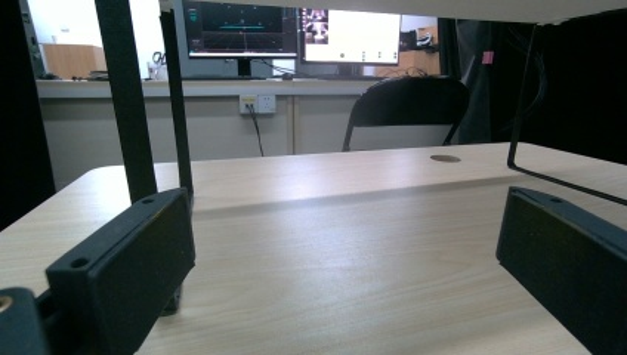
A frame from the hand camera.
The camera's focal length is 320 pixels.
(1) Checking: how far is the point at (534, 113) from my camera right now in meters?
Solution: 1.37 m
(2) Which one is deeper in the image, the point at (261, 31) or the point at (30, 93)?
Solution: the point at (261, 31)
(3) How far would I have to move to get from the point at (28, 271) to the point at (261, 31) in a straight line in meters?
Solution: 1.70 m
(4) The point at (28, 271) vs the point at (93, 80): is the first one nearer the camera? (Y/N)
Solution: Y
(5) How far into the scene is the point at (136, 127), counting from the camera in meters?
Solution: 0.17 m
